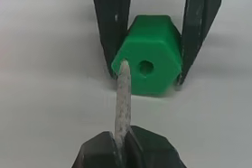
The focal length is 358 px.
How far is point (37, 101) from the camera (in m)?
0.176
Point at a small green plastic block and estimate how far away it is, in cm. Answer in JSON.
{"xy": [147, 53], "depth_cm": 16.3}
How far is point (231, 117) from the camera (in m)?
0.162
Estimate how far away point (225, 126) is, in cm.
15.8
